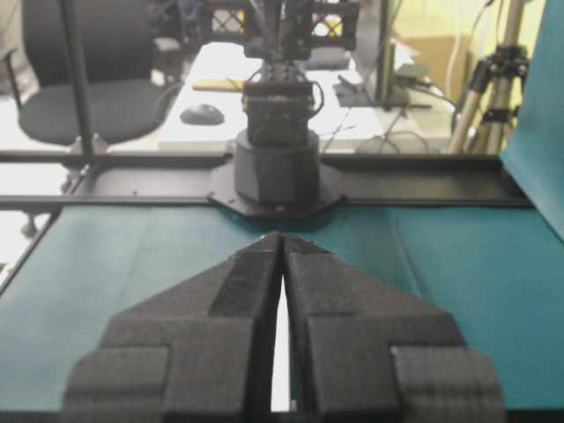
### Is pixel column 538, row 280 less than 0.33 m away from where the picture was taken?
No

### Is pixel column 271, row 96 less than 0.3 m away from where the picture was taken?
No

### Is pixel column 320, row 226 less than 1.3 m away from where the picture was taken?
Yes

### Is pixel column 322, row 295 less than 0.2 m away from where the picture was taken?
Yes

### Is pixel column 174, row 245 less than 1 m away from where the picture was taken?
Yes

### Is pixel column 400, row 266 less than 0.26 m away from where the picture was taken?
No

